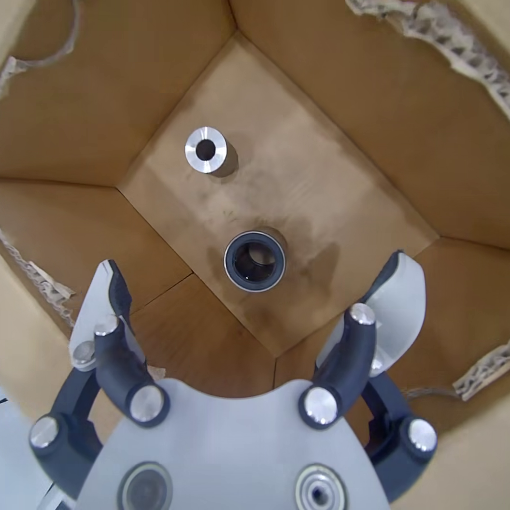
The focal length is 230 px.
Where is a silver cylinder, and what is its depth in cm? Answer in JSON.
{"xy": [210, 153], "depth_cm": 20.9}
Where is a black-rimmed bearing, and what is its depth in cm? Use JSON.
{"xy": [255, 261], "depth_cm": 23.0}
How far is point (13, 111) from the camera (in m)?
0.135
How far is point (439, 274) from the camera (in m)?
0.174
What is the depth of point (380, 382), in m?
0.080
